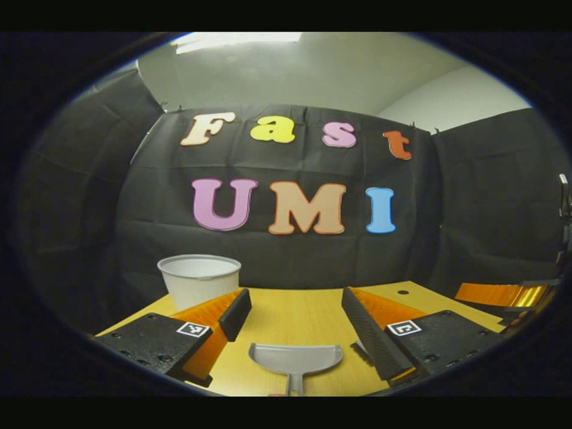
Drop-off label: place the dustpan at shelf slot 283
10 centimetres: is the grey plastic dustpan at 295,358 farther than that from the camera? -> Yes
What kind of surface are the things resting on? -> A light wooden tabletop
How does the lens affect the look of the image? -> It is a wide fisheye view with curved distortion and dark, rounded edges.
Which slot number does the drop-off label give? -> Slot 283
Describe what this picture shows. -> A gripper's two jaws reach over a wooden table with a white bucket and a grey dustpan, in front of a black backdrop with colourful letters reading "Fast UMI".
